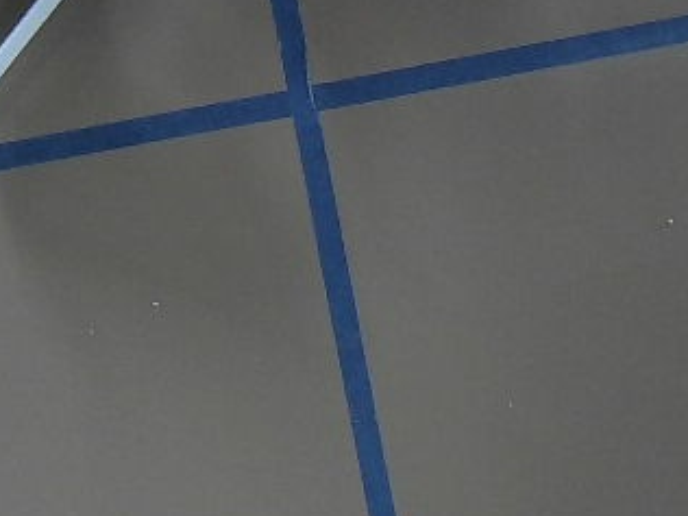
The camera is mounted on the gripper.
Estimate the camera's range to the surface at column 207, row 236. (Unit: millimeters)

About 373 millimeters

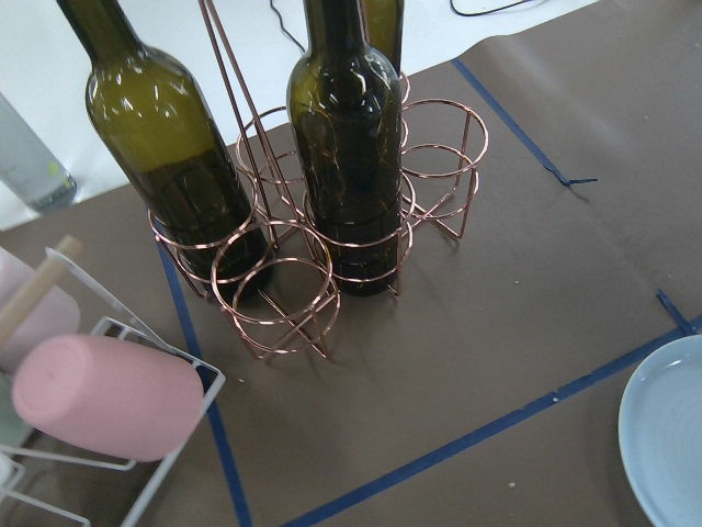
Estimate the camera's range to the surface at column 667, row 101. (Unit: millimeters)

About 575 millimeters

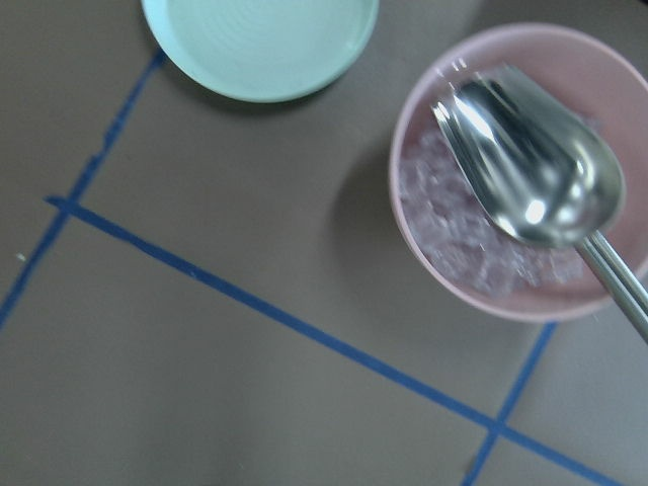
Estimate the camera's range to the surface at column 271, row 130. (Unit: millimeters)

About 393 millimeters

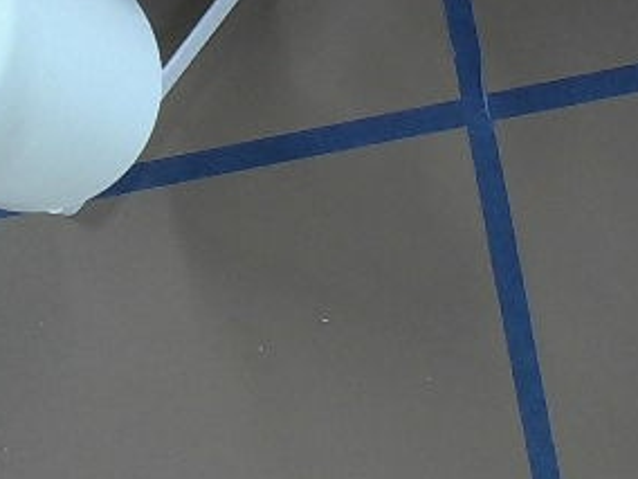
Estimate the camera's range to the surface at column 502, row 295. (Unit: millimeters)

About 368 millimeters

